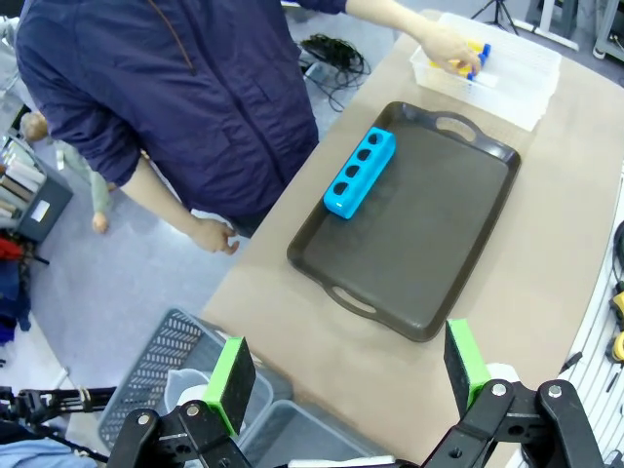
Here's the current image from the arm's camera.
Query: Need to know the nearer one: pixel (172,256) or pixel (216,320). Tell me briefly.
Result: Depth-wise, of pixel (172,256) and pixel (216,320), the nearer is pixel (216,320).
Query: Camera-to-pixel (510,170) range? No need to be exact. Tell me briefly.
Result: In camera coordinates, pixel (510,170) has a depth of 575 mm.
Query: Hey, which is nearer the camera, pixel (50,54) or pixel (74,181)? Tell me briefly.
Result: Of the two, pixel (50,54) and pixel (74,181), the one nearest the camera is pixel (50,54).
